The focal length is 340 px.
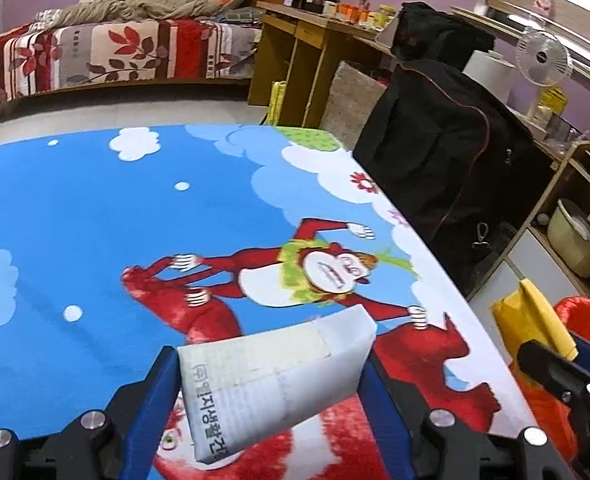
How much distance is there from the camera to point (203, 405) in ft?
0.300

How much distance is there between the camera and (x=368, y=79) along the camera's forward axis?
1.140 meters

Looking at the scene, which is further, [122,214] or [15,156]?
[15,156]

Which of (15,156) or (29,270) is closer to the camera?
(29,270)

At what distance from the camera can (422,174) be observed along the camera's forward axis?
2.614ft

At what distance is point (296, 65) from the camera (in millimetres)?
1521

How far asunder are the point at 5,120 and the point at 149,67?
1027 mm

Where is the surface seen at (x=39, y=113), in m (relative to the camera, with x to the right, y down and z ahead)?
(-1.596, -0.859, 1.609)

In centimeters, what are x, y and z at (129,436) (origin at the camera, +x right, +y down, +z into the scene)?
(-3.7, 4.4, 6.1)

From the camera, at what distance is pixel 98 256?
21.8cm

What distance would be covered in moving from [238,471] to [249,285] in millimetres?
127

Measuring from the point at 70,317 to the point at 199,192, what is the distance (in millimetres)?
164

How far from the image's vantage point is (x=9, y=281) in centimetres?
17.8

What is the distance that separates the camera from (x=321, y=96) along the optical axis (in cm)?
140.9

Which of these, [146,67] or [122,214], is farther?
[146,67]

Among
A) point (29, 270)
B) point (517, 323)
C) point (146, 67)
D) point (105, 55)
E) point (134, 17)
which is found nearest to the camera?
point (517, 323)

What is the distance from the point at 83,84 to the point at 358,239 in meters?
2.056

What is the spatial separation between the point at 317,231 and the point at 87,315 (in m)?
0.197

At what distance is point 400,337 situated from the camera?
23.2 centimetres

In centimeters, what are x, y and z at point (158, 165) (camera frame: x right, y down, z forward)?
(-13.7, -7.8, 32.0)

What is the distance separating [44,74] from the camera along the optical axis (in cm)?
142.4

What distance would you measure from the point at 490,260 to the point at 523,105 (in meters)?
0.499

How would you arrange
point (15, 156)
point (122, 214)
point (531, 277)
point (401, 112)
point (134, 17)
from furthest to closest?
1. point (134, 17)
2. point (401, 112)
3. point (531, 277)
4. point (15, 156)
5. point (122, 214)
